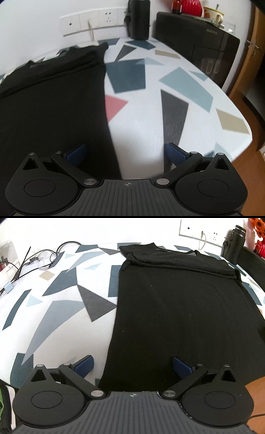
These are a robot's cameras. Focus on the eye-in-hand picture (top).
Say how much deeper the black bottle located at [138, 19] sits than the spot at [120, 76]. 126 mm
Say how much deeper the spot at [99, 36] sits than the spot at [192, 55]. 142 mm
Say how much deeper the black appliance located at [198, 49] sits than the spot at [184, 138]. 143 mm
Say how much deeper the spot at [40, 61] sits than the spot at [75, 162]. 284 mm
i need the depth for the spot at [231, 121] 174 mm
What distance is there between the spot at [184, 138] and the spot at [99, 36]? 533 mm
